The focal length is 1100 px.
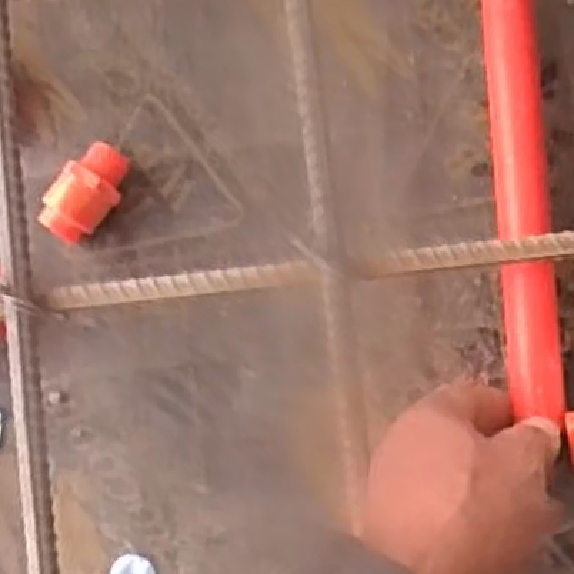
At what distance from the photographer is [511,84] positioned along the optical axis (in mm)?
520

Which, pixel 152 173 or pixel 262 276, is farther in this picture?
pixel 152 173

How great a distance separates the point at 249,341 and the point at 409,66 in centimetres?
16.0

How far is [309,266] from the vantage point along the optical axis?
50.7 cm

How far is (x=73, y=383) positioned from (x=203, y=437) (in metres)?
0.070

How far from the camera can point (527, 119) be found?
0.514m

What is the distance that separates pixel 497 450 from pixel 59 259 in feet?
0.829

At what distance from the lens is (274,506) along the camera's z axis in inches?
21.53

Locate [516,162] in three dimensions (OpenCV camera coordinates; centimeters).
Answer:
(10.8, -5.9, 51.6)

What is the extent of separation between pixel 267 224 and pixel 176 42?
0.340 ft

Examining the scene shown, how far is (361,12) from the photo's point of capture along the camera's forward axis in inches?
22.41

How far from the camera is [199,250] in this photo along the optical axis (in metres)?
0.565

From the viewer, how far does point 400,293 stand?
54.1cm

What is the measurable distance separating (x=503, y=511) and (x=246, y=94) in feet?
0.921

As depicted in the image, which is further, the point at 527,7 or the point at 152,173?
the point at 152,173

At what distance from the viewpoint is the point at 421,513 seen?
388 mm

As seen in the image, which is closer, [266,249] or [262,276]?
[262,276]

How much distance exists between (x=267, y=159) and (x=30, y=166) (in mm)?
120

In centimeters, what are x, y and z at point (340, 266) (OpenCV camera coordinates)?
(2.4, -0.9, 49.3)

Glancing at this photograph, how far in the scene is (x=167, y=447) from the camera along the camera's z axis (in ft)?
1.814

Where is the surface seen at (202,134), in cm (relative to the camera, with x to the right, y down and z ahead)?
(-4.2, -7.6, 57.8)
